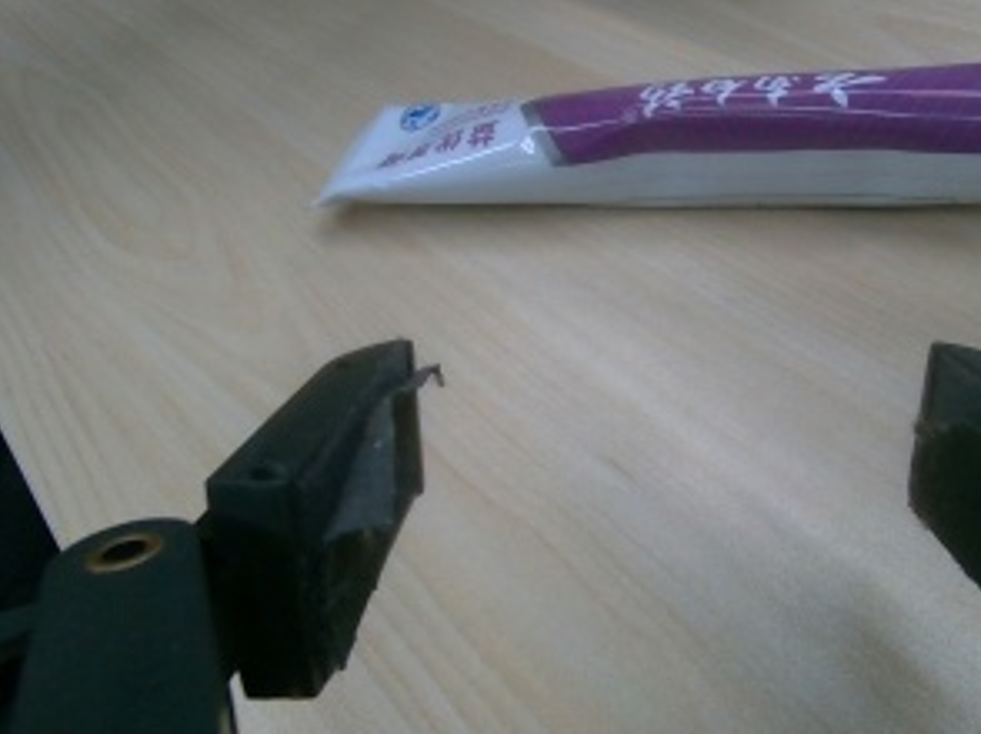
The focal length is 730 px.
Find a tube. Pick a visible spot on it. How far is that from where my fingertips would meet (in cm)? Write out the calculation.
Where the fingertips would meet: at (656, 375), depth: about 11.2 cm
Tube: at (965, 131), depth: about 15.1 cm
Forward = object depth - fingertip depth = 15.1 - 11.2 = 3.9 cm
Right of the fingertips: about 6.8 cm
Down from the fingertips: about -4.9 cm
Distance = sqrt(forward^2 + right^2 + down^2) = sqrt(3.9^2 + 6.8^2 + (-4.9)^2) = 9.2 cm
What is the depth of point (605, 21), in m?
0.250
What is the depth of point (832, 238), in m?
0.178
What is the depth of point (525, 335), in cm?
17.8
